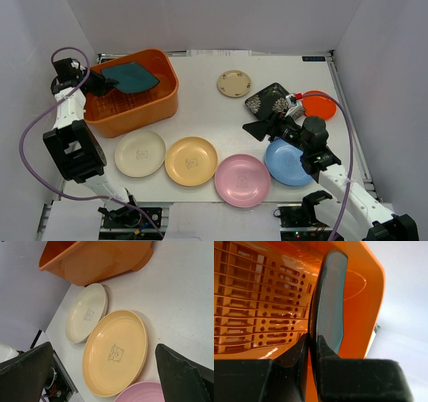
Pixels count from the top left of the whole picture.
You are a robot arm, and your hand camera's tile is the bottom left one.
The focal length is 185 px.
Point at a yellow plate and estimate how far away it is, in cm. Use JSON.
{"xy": [116, 353], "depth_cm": 42.8}
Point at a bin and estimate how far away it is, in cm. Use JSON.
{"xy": [107, 244], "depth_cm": 40.5}
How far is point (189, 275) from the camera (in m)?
0.364
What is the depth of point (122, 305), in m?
0.486
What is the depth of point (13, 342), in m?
0.807
